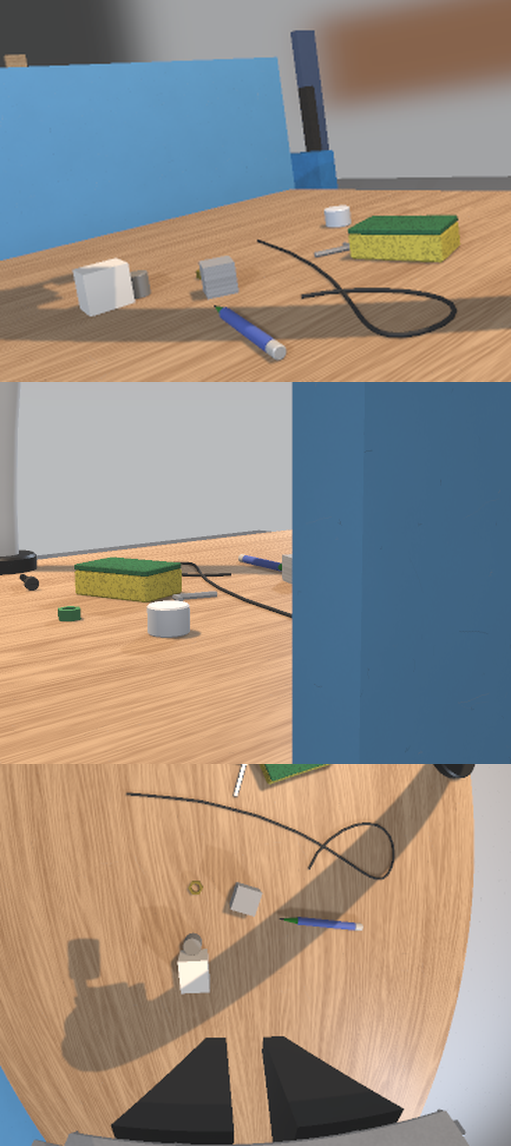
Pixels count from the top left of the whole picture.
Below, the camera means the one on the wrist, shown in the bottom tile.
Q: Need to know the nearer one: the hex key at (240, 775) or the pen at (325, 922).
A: The hex key is closer.
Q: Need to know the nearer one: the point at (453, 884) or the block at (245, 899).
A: The block at (245, 899) is closer.
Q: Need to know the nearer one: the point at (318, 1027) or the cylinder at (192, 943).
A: The cylinder at (192, 943) is closer.
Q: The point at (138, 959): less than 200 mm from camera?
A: No
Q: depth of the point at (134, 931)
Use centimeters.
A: About 40.1 cm.
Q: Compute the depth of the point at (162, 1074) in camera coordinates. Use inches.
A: Somewhere near 19.5 in.
